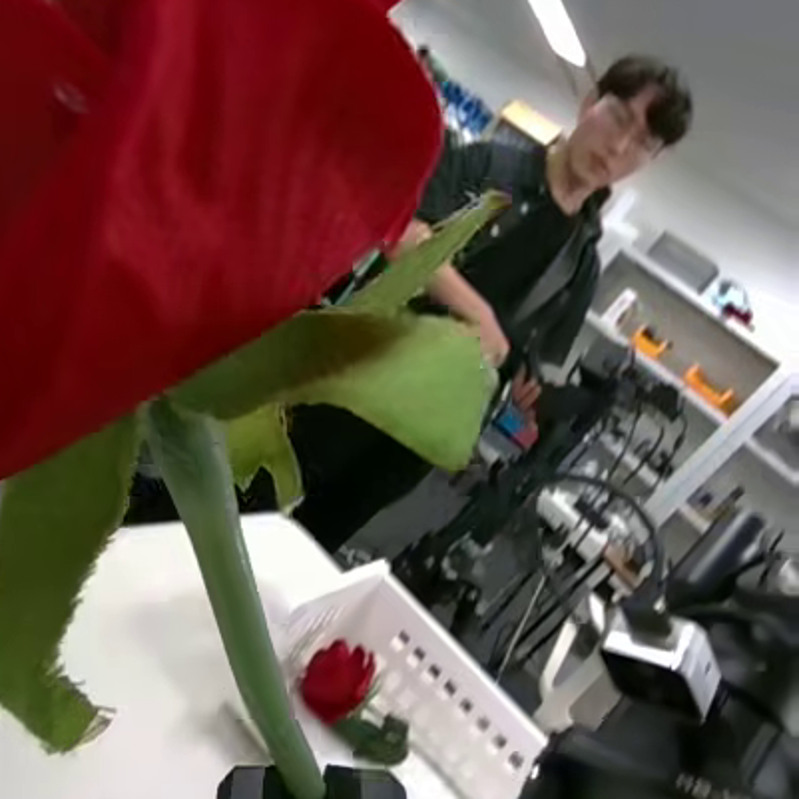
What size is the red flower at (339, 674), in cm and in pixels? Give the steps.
Real span ≈ 7.3 cm
Opposite edges: (319, 716), (352, 650)
Span in pixels = sqrt((352 - 319)^2 + (716 - 650)^2) = 74 px
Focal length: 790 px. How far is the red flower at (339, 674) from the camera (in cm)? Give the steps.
Distance from the camera = focal length * real span / span in pixels = 790 * 7.3 / 74 = 77.9 cm
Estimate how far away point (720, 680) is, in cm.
36.4
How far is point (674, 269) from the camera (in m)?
5.213
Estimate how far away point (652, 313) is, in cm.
517.8
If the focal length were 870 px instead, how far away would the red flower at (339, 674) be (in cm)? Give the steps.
Distance from the camera = focal length * real span / span in pixels = 870 * 7.3 / 74 = 85.8 cm
